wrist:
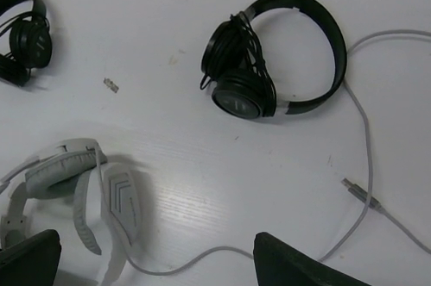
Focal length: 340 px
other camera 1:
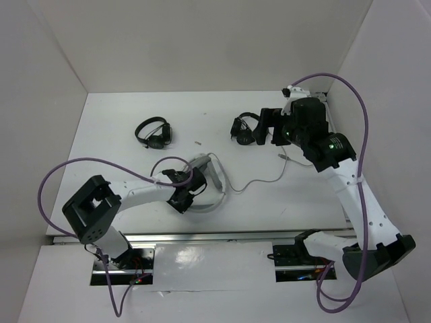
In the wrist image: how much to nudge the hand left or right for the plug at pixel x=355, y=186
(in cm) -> right: 22.4
